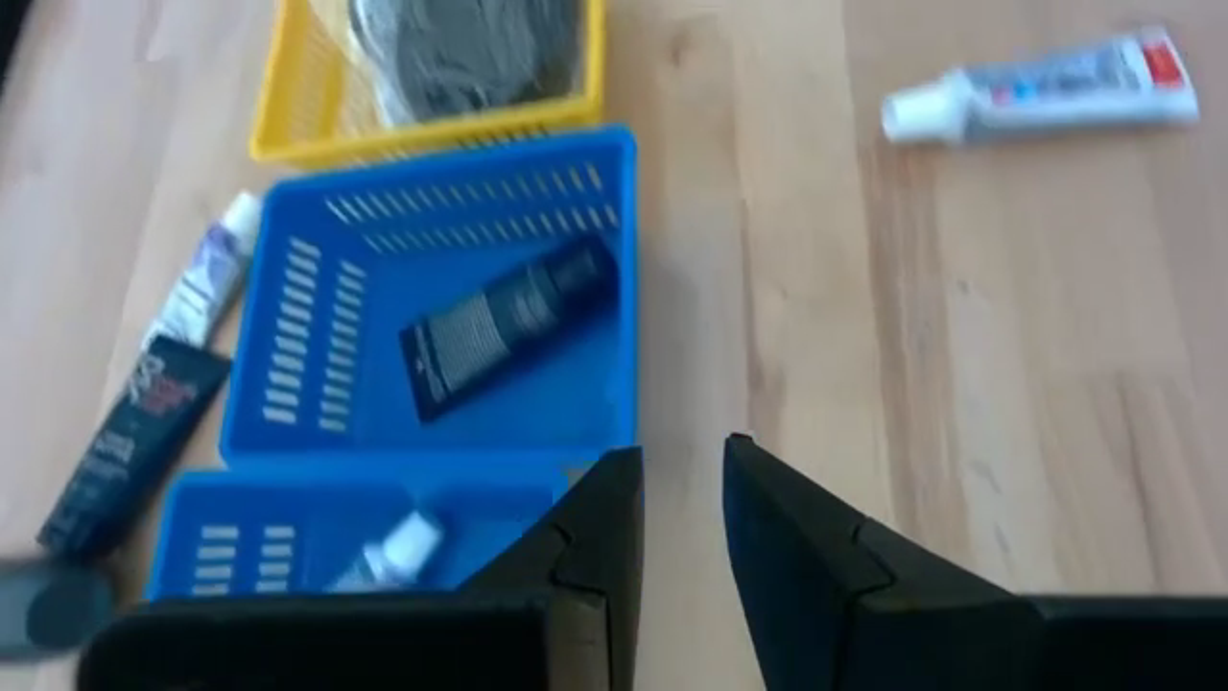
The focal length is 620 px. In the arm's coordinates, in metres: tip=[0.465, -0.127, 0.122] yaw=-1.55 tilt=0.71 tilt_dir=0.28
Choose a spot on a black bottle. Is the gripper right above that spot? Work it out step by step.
Black bottle: at (513, 329)
Going straight down, the gripper lands at: (723, 515)
Offset right in the image ~ -0.075 m
Offset up in the image ~ 0.070 m
Image right, in the arm's axes = (cos(yaw), sin(yaw)) = (cos(-1.55), sin(-1.55)) = (0.021, -1.000)
Image up, in the arm's axes = (-sin(yaw), cos(yaw)) = (1.000, 0.021)
Move = offset right * image right + offset up * image up = -0.075 * (0.021, -1.000) + 0.070 * (1.000, 0.021) = (0.068, 0.076) m
Target = tip + move = (0.465, -0.127) + (0.068, 0.076) = (0.533, -0.051) m
Distance to move = sqrt(0.068**2 + 0.076**2) = 0.102 m
Lined up (within 0.02 m)? 0.102 >= 0.02, so no
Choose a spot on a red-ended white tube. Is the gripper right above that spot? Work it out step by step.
Red-ended white tube: at (1046, 87)
Going straight down, the gripper lands at: (723, 515)
Offset right in the image ~ 0.124 m
Offset up in the image ~ 0.140 m
Image right, in the arm's axes = (cos(yaw), sin(yaw)) = (cos(-1.55), sin(-1.55)) = (0.021, -1.000)
Image up, in the arm's axes = (-sin(yaw), cos(yaw)) = (1.000, 0.021)
Move = offset right * image right + offset up * image up = 0.124 * (0.021, -1.000) + 0.140 * (1.000, 0.021) = (0.143, -0.121) m
Target = tip + move = (0.465, -0.127) + (0.143, -0.121) = (0.608, -0.248) m
Distance to move = sqrt(0.143**2 + (-0.121)**2) = 0.187 m
Lined up (within 0.02 m)? 0.187 >= 0.02, so no
